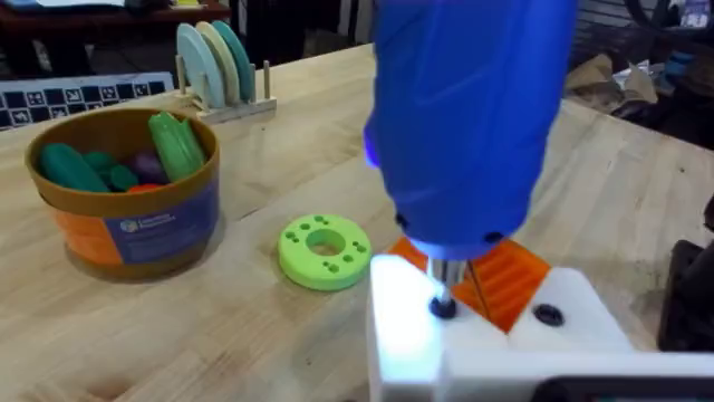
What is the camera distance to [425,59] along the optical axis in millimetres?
91

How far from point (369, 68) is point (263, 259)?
0.59m

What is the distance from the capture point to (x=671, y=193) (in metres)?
0.60

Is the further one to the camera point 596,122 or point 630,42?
point 630,42

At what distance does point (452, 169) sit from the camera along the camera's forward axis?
0.317 ft

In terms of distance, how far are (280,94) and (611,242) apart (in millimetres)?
531

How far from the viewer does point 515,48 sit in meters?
0.08

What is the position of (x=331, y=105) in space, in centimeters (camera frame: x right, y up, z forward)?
(-3.7, 16.7, 68.0)

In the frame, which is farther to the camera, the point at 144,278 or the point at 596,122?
the point at 596,122

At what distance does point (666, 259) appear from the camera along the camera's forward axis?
0.47 metres

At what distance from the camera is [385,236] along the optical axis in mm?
433

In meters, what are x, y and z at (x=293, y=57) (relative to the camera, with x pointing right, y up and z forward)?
(-0.398, 0.980, 2.698)

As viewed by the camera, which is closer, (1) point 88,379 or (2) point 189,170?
(1) point 88,379

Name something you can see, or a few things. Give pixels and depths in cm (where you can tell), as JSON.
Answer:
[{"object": "bucket", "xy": [126, 207], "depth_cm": 28.5}, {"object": "white holder", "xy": [401, 325]}]

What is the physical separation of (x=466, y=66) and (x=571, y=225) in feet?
1.58

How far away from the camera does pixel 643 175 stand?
631 millimetres

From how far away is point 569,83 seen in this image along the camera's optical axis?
1467 millimetres

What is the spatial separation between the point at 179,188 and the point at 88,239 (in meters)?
0.08
